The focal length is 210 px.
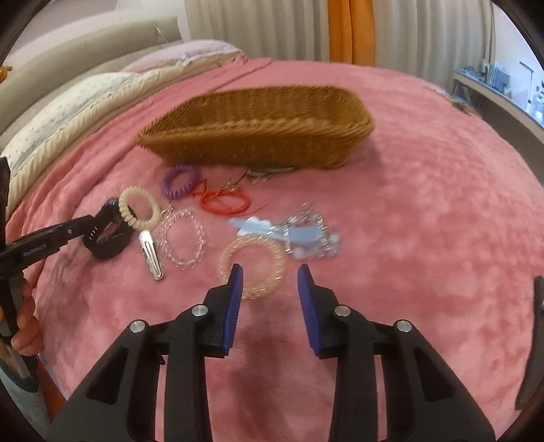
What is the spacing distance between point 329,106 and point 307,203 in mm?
203

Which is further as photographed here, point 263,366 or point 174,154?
point 174,154

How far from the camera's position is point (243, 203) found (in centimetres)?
19.8

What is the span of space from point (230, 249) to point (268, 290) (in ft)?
0.154

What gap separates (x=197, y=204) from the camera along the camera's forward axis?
205mm

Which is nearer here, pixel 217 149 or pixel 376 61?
pixel 217 149

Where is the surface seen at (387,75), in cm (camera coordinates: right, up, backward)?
(59.4, 74.5, -75.4)

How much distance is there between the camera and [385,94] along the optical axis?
0.453 m

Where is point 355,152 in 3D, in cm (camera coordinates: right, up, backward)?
(10.7, 8.8, -24.1)

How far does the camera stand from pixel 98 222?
0.186 m

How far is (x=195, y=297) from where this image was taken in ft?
0.450

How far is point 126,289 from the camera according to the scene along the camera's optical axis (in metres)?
0.142

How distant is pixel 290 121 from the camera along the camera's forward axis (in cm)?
30.7

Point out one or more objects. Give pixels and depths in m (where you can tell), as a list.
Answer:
- red cord [221, 203]
- clear bead bracelet [183, 241]
- clear pinkish coil bracelet [251, 265]
- silver hair clip [151, 255]: 0.161 m
- empty wicker basket [258, 135]: 0.180 m
- watch [105, 245]: 0.156 m

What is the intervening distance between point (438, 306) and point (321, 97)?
32.0 cm

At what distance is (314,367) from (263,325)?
0.042 meters

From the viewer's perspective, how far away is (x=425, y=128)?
29.8 centimetres

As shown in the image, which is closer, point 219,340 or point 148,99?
point 219,340
